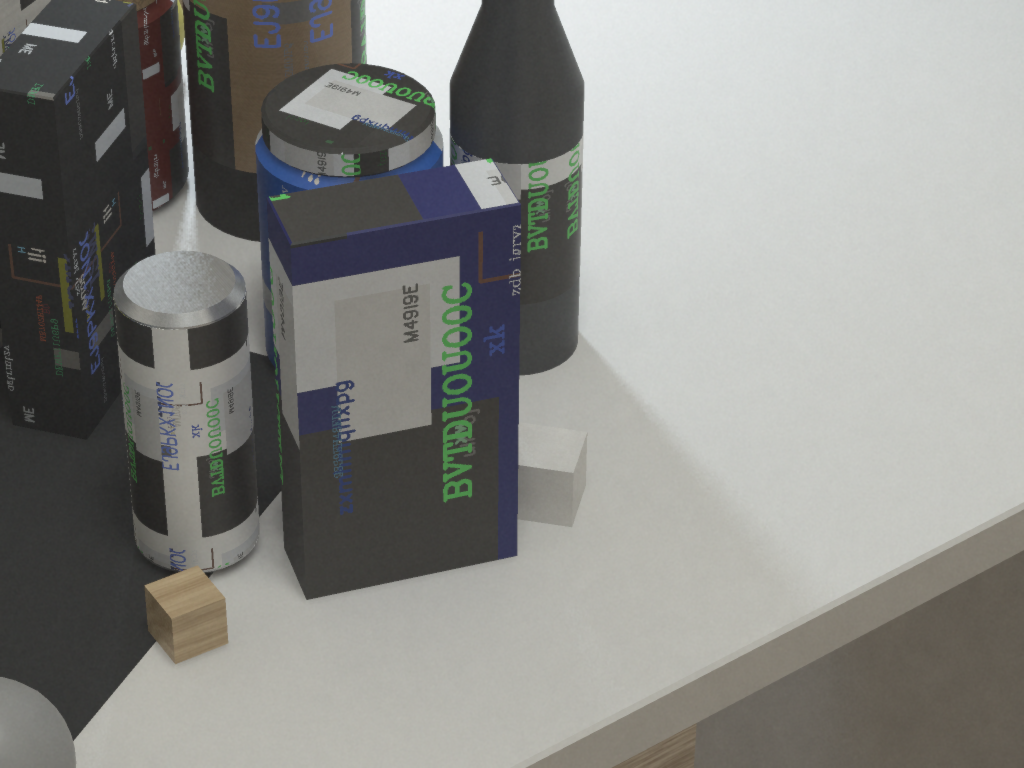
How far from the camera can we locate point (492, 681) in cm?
117.8

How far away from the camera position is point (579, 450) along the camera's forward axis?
125.4 centimetres

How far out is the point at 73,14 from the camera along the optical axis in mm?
1257

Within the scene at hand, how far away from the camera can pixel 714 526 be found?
49.60 inches

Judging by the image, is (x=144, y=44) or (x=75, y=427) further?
(x=144, y=44)

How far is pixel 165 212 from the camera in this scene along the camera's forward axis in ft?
4.784

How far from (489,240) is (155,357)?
0.142m

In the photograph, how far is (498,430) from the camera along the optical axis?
1.198m

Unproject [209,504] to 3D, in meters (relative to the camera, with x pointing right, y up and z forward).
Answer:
(-0.125, -0.050, 1.204)

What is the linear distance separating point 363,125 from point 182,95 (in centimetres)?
20.7

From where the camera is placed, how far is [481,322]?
1164 mm

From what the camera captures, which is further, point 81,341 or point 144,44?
point 144,44

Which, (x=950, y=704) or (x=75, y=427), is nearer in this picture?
(x=75, y=427)

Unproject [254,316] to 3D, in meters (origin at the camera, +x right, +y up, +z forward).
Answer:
(-0.123, 0.032, 1.385)

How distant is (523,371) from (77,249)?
220mm

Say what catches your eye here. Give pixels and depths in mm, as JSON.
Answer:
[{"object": "box", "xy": [70, 208], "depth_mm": 1237}, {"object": "can", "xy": [188, 410], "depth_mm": 1174}]

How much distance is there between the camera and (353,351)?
1151 millimetres

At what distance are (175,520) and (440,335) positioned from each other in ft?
0.468
